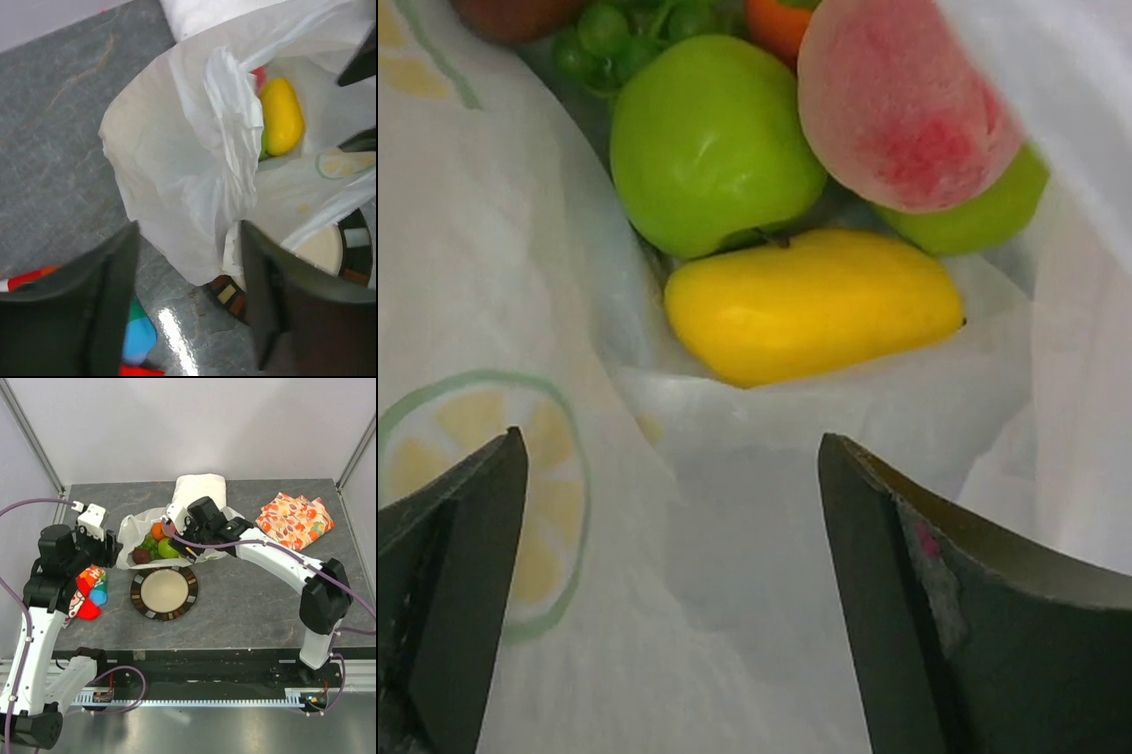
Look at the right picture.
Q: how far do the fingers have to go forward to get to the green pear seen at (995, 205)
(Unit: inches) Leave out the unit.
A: 5.0
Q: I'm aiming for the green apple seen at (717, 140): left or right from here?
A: right
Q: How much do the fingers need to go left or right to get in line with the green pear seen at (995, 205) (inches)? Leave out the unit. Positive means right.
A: 4.7
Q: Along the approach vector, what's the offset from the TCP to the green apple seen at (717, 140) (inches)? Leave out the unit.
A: 4.9
